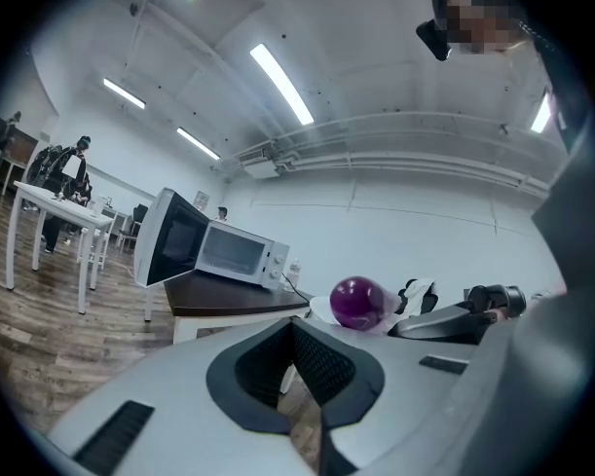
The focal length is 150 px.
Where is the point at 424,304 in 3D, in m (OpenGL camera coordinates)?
(1.330, -0.684, -1.181)

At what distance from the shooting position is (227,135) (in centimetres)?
311.0

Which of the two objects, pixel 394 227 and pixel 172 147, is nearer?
pixel 394 227

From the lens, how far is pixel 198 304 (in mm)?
317

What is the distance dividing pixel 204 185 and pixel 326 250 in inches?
172.80

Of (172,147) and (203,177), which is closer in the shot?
(172,147)

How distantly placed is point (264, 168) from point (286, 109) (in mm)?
1453

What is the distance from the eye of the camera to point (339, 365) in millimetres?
55

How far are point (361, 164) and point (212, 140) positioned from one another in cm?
383.0

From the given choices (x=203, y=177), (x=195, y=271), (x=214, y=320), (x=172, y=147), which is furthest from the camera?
(x=203, y=177)

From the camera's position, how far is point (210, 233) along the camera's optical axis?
62.1cm

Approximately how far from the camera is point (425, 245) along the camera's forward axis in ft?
5.746

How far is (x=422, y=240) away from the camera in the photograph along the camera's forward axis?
1794 mm

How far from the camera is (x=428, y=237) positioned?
5.759ft

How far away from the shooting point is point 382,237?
2.100 m

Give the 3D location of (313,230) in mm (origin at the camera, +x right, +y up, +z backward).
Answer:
(290, 145, -2715)

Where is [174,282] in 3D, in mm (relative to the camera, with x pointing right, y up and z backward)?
(-390, -141, -375)

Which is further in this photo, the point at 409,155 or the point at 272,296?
the point at 409,155

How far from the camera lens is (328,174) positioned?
9.785 ft

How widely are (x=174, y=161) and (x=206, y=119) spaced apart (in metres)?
1.608

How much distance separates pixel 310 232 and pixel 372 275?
132.0 centimetres

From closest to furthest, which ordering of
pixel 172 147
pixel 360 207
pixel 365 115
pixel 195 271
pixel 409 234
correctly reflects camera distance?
pixel 195 271
pixel 365 115
pixel 409 234
pixel 360 207
pixel 172 147

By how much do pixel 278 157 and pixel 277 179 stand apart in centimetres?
69.6
